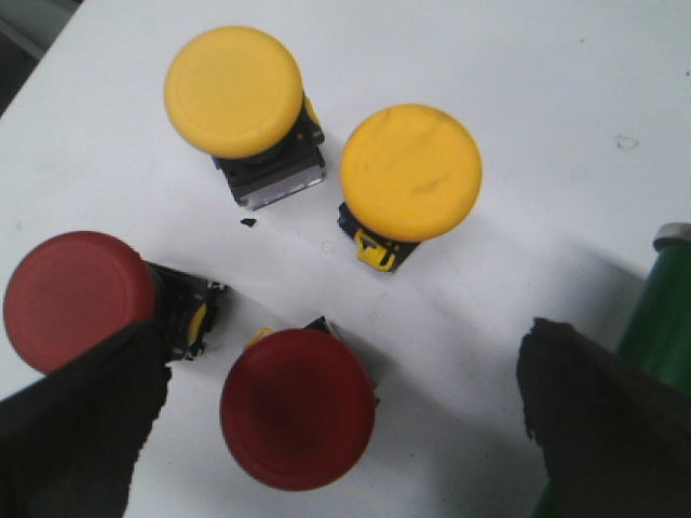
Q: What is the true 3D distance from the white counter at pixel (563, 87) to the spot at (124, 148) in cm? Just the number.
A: 18.3
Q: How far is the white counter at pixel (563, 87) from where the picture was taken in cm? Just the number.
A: 22.0
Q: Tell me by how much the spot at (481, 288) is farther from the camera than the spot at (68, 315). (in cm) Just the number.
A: 7.2
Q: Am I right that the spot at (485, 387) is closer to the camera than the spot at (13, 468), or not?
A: no
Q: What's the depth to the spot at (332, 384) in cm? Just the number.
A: 13.0
